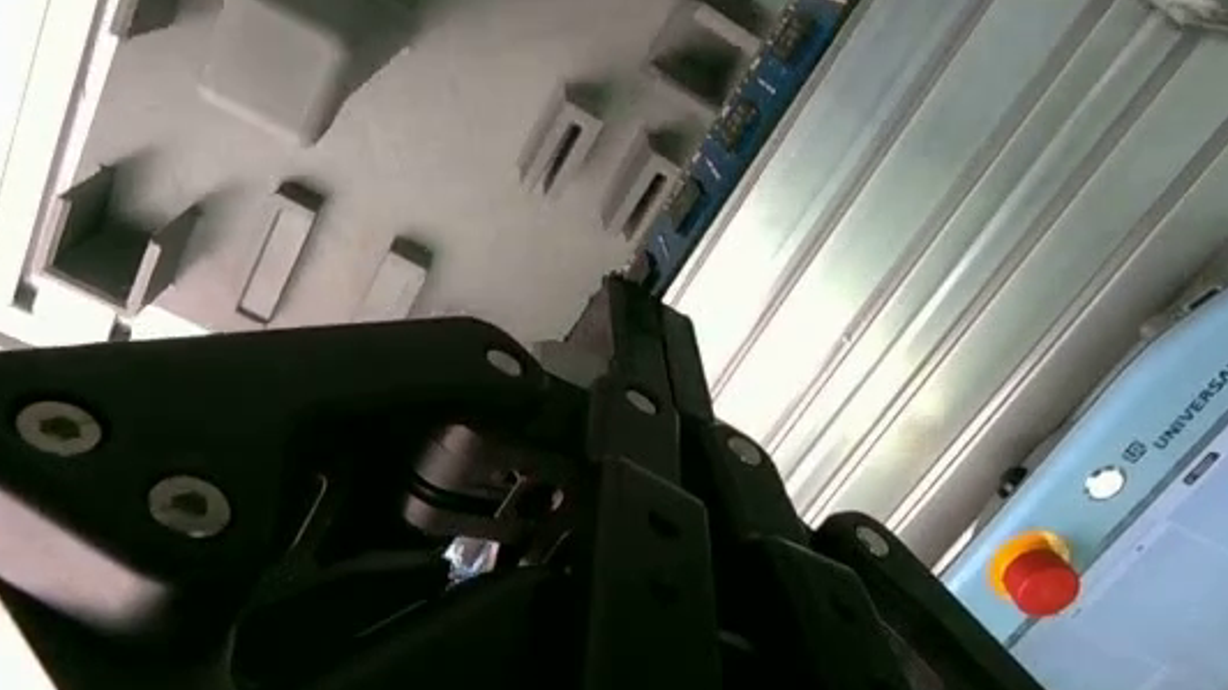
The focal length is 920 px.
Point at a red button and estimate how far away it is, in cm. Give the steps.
Location: (1039, 578)
Edge pixels: (1015, 558), (1066, 609)
Apparent size = √((1066 - 1015)² + (609 - 558)²) = 72 px
True size ≈ 3.0 cm
Depth = focal length × true size / apparent size = 920 × 3.0 / 72 = 38.3 cm
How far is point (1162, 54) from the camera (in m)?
0.341
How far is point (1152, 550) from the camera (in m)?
0.413
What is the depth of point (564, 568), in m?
0.095
